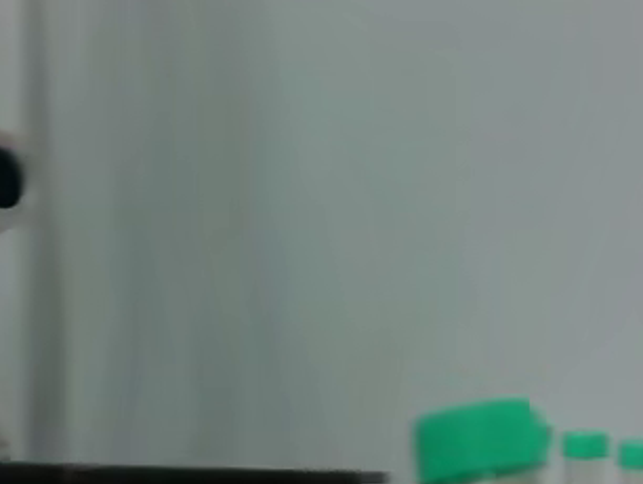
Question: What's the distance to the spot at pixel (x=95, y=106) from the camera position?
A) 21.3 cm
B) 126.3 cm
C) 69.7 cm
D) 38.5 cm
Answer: B

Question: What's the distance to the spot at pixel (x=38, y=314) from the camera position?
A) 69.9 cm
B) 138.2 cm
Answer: B

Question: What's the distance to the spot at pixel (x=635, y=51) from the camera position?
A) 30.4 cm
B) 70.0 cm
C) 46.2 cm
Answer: B

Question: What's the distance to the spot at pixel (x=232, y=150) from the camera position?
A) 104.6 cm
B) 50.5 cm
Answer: A

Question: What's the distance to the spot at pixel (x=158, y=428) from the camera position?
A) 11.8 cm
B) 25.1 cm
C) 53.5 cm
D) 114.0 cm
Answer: D

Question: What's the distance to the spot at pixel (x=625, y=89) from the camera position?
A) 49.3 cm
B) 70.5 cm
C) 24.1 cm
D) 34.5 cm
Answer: B

